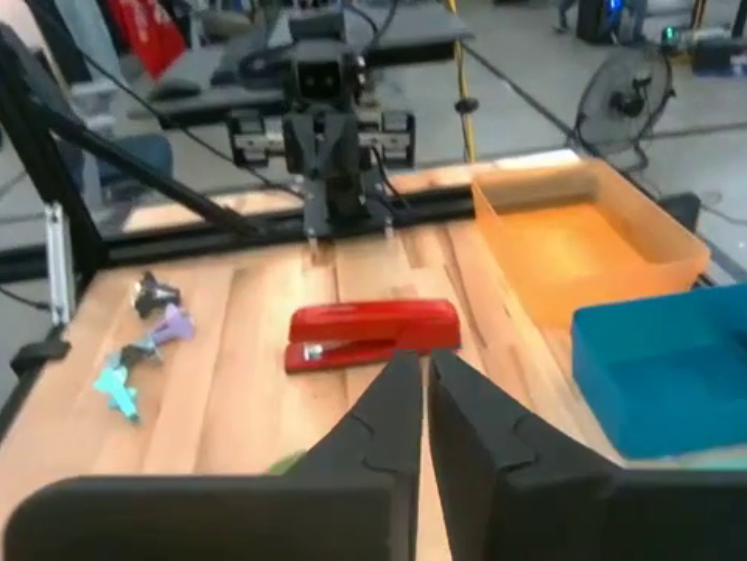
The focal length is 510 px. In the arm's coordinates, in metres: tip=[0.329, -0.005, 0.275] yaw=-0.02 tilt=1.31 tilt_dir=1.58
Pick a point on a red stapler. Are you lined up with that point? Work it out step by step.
Red stapler: at (374, 334)
Where the gripper would land if lowered vertically: below the image
Gap right in the image ≈ -0.038 m
Gap up in the image ≈ 0.301 m
Image right, in the arm's axes = (cos(yaw), sin(yaw)) = (cos(-0.02), sin(-0.02)) = (1.000, -0.020)
Image up, in the arm's axes = (-sin(yaw), cos(yaw)) = (0.020, 1.000)
Move = gap right × image right + gap up × image up = -0.038 × (1.000, -0.020) + 0.301 × (0.020, 1.000) = (-0.032, 0.302) m
Goal = tip + move = (0.329, -0.005) + (-0.032, 0.302) = (0.297, 0.297) m
Distance to move = √((-0.032)² + 0.302²) = 0.304 m
Lined up (within 0.02 m)? 0.304 ≥ 0.02, so no
